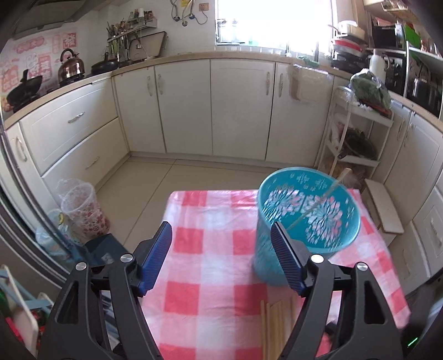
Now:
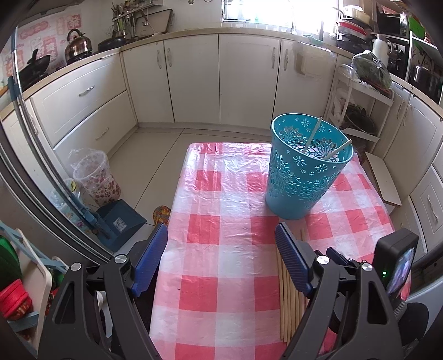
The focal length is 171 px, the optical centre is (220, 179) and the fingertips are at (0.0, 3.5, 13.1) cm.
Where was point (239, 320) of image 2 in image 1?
out of view
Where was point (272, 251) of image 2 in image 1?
[256, 322]
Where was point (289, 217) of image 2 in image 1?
[278, 284]
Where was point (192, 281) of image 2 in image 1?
[170, 350]
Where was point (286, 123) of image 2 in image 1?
[278, 182]
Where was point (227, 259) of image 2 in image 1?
[207, 330]
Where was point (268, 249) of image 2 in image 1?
[252, 320]
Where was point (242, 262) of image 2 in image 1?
[223, 334]
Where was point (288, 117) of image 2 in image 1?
[281, 174]
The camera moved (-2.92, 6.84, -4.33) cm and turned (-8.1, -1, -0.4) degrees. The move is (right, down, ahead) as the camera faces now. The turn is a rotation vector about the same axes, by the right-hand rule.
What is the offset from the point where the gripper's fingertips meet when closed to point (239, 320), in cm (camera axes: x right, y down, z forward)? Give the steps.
Match in image 1: out of view, so can't triangulate
Depth by eye ≈ 17.6 cm
Right of the camera ≈ 2.7 cm
Down from the camera ≈ 19.5 cm
Offset = (right, down, depth) - fingertips = (2.7, 19.5, 17.6) - (0.0, 3.5, 13.1) = (2.7, 16.0, 4.5) cm
Would the fingertips close on that exact spot? no
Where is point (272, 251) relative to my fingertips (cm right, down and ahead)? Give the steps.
Match in image 1: (256, 322)
Lens distortion: too large to triangulate
Depth by eye ≈ 25.3 cm
Right of the camera ≈ 8.6 cm
Down from the camera ≈ 11.7 cm
Offset = (right, down, depth) - fingertips = (8.6, 11.7, 25.3) - (0.0, 3.5, 13.1) = (8.6, 8.2, 12.2) cm
Would the fingertips close on that exact spot? no
